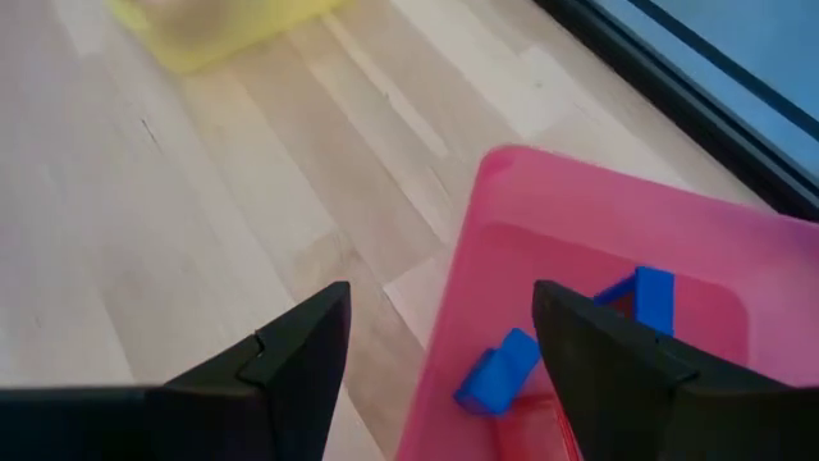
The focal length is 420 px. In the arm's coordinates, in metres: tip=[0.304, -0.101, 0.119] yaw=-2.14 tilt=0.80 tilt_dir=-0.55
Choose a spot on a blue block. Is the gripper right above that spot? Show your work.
Blue block: at (493, 383)
Going straight down, the gripper lands at: (431, 364)
Offset right in the image ≈ 0.022 m
Offset up in the image ≈ -0.016 m
Image right, in the arm's axes = (cos(yaw), sin(yaw)) = (cos(-2.14), sin(-2.14)) = (-0.539, -0.842)
Image up, in the arm's axes = (-sin(yaw), cos(yaw)) = (0.842, -0.539)
Move = offset right · image right + offset up · image up = 0.022 · (-0.539, -0.842) + (-0.016) · (0.842, -0.539) = (-0.025, -0.010) m
Target = tip + move = (0.304, -0.101) + (-0.025, -0.010) = (0.279, -0.111) m
Distance to move = √((-0.025)² + (-0.010)²) = 0.027 m
Lined up (within 0.02 m)? 0.027 ≥ 0.02, so no
